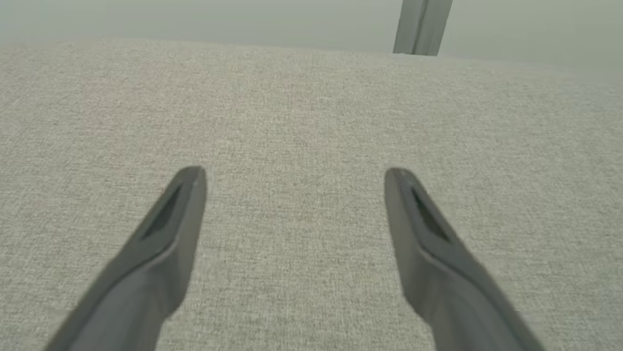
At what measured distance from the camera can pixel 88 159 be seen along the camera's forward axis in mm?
253

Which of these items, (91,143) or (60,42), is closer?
(91,143)

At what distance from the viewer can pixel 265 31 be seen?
26.75 inches

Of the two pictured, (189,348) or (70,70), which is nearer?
(189,348)

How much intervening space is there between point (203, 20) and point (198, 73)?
0.356 metres

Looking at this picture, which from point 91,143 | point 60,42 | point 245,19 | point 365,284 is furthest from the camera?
point 245,19

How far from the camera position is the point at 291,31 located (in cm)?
68.2

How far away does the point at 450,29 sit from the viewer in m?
0.702

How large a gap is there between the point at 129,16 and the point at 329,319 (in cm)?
62.3

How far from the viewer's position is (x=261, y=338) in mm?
182

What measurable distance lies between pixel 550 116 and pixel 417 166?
0.132 metres

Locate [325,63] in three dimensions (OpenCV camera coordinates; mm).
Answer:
(13, -99, 386)

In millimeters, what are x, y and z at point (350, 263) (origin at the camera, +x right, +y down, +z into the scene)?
(19, 41, 213)

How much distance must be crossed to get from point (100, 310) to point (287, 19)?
25.91 inches

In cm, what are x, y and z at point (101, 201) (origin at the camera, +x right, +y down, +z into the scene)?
(-11.1, 1.3, 22.9)

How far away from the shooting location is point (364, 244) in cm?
22.2

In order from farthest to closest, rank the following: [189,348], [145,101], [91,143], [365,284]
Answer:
[145,101], [91,143], [365,284], [189,348]

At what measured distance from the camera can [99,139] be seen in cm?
26.9

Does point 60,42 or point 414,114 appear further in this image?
point 60,42

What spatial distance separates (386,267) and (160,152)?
14.7 centimetres

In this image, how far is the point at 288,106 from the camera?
1.030 ft

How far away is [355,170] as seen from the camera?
263 millimetres
